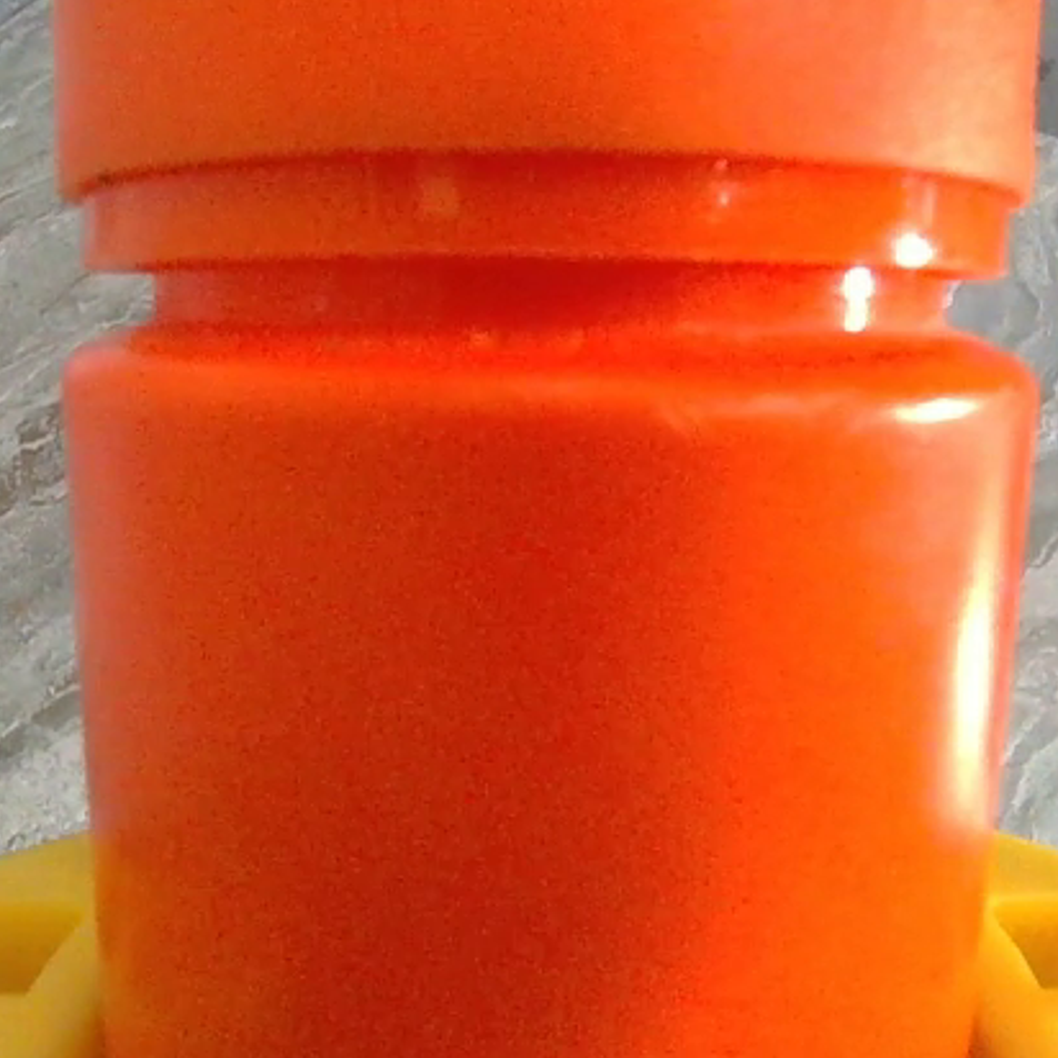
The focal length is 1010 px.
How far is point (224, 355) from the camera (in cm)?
5.1
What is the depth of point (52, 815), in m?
0.316
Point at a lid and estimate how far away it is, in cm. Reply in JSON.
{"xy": [781, 11], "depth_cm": 4.5}
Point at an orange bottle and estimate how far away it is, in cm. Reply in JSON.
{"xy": [548, 468], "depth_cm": 4.6}
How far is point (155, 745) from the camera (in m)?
0.055
